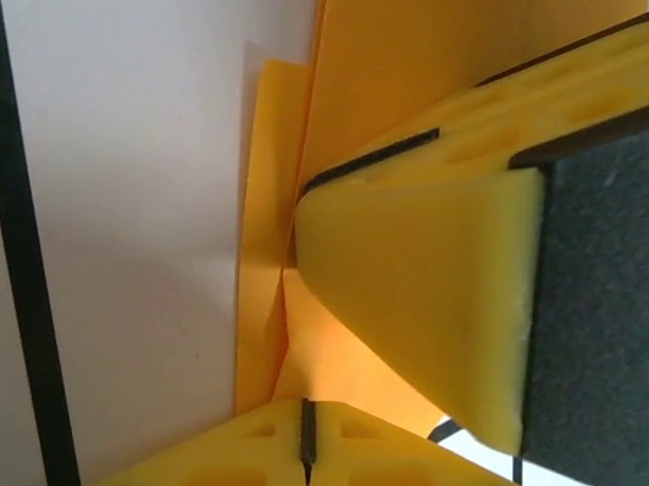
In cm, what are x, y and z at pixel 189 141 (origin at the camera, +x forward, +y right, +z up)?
(7.7, -1.8, 1.4)

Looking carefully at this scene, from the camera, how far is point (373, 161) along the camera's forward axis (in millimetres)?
83

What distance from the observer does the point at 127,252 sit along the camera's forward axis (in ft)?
0.243

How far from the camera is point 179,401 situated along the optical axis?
3.25 inches

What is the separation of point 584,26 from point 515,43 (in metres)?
0.026

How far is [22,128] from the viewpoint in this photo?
0.064 meters

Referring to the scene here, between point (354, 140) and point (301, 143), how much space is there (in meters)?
0.010

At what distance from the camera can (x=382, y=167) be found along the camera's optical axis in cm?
8.0

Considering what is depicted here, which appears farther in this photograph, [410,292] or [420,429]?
[420,429]

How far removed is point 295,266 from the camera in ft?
0.296

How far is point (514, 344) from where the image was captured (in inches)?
2.44

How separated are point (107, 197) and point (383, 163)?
38mm

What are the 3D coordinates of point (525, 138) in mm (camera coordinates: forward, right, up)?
(66, 23, 12)

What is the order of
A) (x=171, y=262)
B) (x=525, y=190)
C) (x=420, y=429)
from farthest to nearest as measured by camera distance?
(x=420, y=429), (x=171, y=262), (x=525, y=190)

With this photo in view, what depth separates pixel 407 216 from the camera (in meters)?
0.066

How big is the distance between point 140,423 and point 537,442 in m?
0.052

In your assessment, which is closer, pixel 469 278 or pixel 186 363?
pixel 469 278

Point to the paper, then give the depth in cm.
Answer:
(491, 5), 10.9 cm
